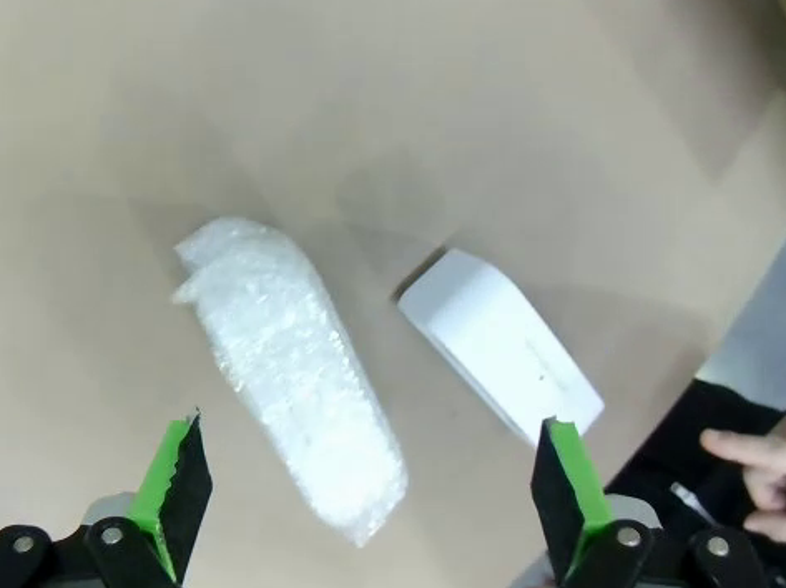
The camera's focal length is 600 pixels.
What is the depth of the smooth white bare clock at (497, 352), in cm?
31.8
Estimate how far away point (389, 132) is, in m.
0.33
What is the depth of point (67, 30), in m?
0.28
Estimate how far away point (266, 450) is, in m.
0.36
